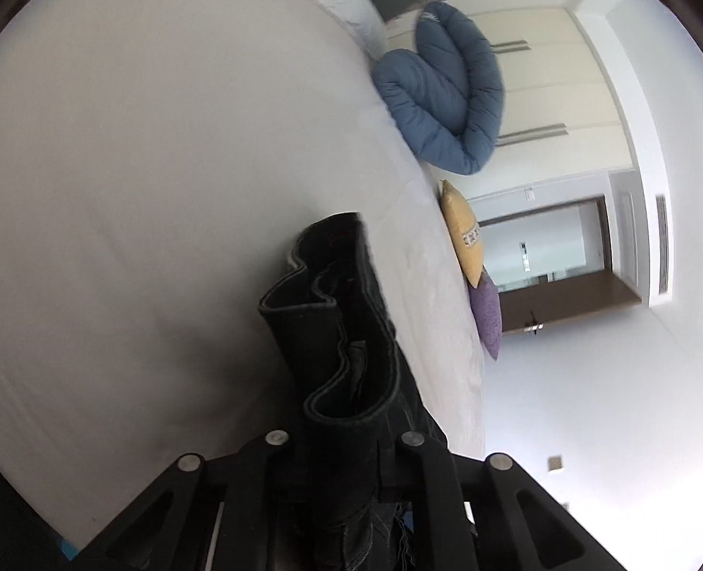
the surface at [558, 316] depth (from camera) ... 278 cm
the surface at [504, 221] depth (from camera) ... 355 cm
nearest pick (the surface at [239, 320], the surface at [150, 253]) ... the surface at [150, 253]
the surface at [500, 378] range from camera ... 257 cm
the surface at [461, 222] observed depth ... 130 cm
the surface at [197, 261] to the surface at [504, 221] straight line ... 413 cm
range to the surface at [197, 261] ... 14 cm
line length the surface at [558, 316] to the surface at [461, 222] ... 248 cm
